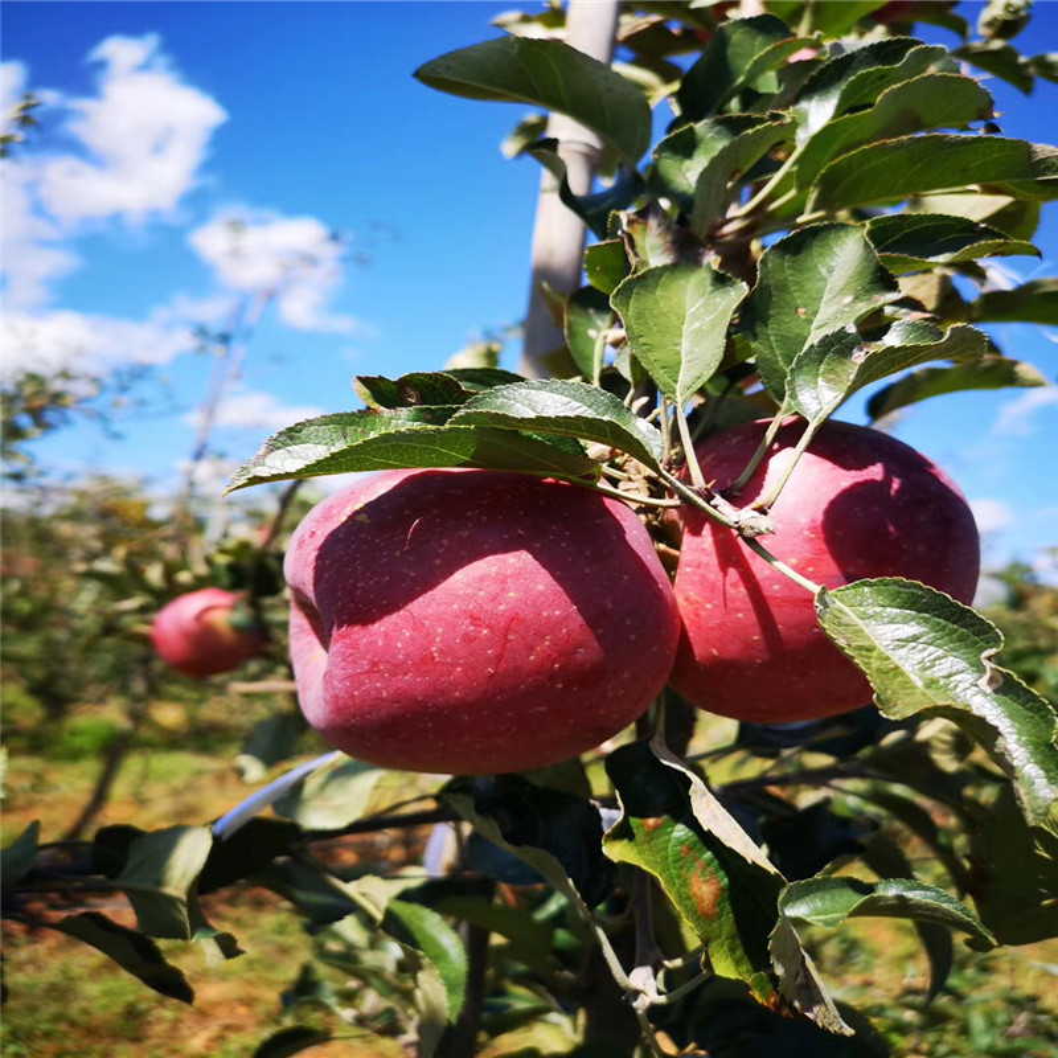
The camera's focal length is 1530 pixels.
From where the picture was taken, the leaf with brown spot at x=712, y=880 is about 322 mm away.
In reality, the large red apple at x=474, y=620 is 82 mm wide.
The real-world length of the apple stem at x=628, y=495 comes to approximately 24 mm.
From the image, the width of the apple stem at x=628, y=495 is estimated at 2 mm.
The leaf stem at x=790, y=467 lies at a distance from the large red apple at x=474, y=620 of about 72 mm.
